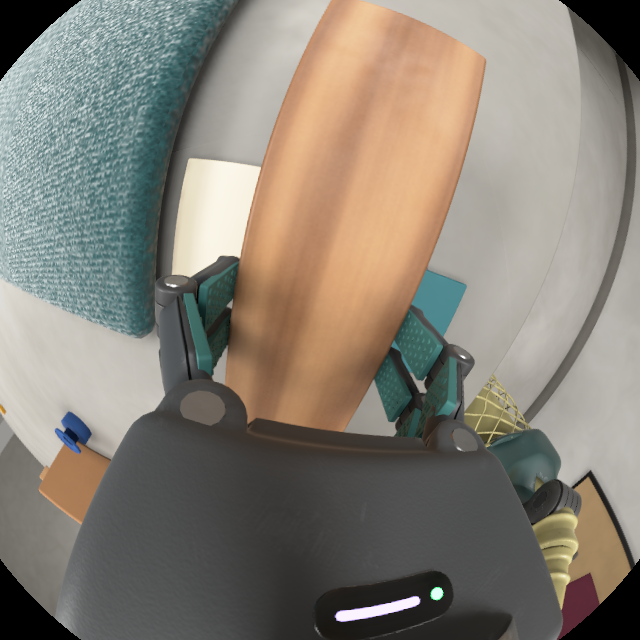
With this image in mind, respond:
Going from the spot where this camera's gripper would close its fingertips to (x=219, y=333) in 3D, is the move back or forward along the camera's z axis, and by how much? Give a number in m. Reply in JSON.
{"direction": "back", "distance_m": 0.019}

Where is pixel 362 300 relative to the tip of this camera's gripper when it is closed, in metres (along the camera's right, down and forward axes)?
(0.024, -0.014, -0.012)

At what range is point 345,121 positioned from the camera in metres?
0.078

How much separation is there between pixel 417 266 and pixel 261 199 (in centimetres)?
7.9

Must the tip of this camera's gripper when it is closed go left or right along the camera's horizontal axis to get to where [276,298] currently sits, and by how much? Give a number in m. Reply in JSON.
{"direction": "left", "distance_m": 0.018}

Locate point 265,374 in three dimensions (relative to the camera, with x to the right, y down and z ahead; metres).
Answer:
(-0.032, 0.032, 0.137)

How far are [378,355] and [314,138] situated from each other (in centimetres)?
11.5

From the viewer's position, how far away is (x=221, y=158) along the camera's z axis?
16.3 cm

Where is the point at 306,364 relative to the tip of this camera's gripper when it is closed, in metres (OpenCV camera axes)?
(-0.004, 0.021, 0.005)

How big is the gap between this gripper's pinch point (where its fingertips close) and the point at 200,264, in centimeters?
14.2

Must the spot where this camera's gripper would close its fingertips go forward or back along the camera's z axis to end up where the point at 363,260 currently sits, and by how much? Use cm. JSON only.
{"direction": "back", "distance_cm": 2.1}

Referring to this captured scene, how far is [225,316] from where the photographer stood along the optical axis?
0.121 m

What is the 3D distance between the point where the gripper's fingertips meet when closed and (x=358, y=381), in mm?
44

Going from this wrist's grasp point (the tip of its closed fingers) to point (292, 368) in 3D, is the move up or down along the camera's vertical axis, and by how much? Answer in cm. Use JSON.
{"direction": "down", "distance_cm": 2.3}

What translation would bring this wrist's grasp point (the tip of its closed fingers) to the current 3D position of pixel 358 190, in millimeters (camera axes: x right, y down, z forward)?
(20, -60, -36)

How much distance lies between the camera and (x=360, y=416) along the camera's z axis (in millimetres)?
309

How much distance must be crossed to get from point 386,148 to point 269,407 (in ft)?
0.529

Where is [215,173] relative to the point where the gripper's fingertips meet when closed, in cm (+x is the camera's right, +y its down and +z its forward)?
(-8.5, -12.9, 3.5)

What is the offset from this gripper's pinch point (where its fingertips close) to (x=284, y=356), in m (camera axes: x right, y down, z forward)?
(-0.016, 0.016, 0.002)

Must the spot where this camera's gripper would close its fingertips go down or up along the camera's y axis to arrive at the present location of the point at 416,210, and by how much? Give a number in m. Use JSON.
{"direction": "up", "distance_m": 0.055}
